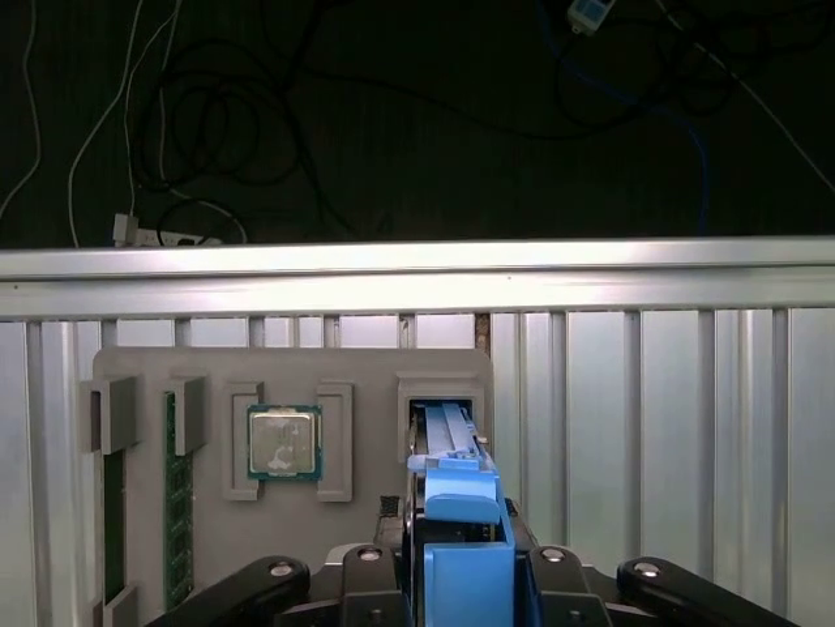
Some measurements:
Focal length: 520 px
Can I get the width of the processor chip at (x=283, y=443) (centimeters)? Somewhere near 3.7 cm.
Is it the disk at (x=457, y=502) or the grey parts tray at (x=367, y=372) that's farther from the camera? Farther: the grey parts tray
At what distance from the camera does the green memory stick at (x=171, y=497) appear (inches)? That's 9.6 in.
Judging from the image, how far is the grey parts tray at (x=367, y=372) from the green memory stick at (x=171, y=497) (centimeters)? ~11.0 cm
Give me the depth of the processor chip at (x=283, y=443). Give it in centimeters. It's roughly 25.5 cm from the lens.
